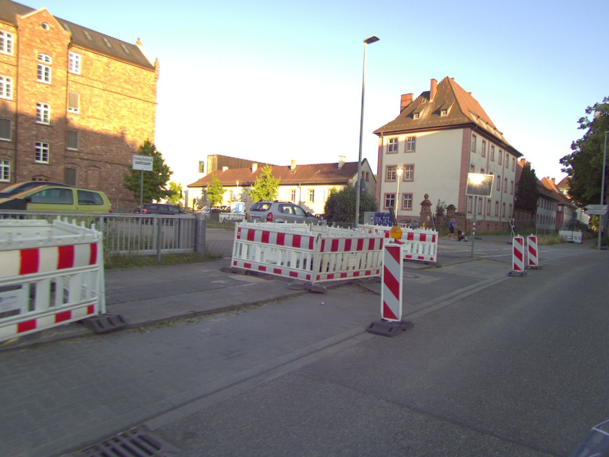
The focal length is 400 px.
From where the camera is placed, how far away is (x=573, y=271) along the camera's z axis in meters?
14.3

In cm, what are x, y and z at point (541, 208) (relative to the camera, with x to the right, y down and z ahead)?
(4384, -362, 7732)

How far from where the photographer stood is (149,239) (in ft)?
33.8

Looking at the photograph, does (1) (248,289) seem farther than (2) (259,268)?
No

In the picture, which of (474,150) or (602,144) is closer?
(602,144)

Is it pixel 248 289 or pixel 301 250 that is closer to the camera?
pixel 248 289

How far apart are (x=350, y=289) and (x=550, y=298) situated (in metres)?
4.20

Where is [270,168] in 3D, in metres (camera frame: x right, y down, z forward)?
(-4.79, -8.15, 56.72)

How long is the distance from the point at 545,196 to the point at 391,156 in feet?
151

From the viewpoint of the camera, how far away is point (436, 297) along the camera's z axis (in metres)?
8.26

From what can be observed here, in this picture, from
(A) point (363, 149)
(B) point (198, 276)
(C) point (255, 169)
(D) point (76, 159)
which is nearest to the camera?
(B) point (198, 276)

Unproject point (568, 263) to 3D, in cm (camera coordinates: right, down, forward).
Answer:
(1084, 139, 1727)

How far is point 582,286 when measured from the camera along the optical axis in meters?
10.8

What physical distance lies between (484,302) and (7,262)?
7.82 meters

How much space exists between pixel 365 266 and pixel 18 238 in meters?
6.49

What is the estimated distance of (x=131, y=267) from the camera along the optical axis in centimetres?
869

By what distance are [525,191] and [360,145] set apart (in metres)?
67.7

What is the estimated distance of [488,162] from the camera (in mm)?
49567

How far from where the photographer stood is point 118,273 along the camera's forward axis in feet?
26.1

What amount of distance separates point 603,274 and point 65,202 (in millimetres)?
17189

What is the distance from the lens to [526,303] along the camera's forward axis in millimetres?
8092

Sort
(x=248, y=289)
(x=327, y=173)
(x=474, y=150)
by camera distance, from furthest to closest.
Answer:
1. (x=327, y=173)
2. (x=474, y=150)
3. (x=248, y=289)

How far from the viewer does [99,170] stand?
143 ft
